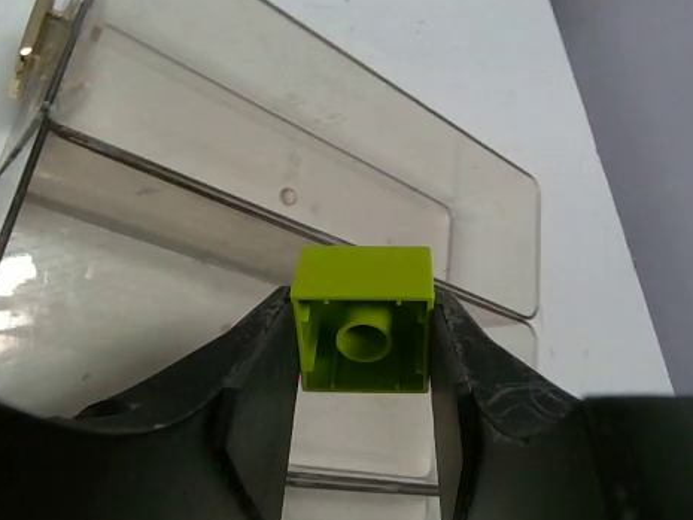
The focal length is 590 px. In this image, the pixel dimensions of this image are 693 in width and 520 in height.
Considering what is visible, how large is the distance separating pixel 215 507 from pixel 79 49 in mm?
202

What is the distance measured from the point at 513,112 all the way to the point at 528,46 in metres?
0.073

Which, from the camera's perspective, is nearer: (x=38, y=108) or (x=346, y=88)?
(x=38, y=108)

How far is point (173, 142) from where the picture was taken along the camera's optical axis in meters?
0.243

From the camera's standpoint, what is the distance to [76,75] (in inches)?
8.75

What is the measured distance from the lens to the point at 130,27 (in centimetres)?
23.7

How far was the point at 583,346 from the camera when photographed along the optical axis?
421 millimetres

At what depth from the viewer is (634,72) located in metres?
0.510

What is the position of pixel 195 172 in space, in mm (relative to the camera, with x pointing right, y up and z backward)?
(-63, 37, -248)

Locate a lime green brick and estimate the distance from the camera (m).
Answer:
[361,318], 0.131 m

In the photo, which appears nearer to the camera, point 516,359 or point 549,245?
point 516,359

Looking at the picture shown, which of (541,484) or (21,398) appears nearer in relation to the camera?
(541,484)

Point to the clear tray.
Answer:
(279, 158)

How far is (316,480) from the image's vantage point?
260 mm

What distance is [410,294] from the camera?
128mm

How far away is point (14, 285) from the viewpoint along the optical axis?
20.0 centimetres

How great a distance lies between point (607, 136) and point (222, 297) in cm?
44.2

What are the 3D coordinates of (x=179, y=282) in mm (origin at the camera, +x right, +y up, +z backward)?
(-65, -9, -236)

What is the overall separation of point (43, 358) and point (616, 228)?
446 millimetres
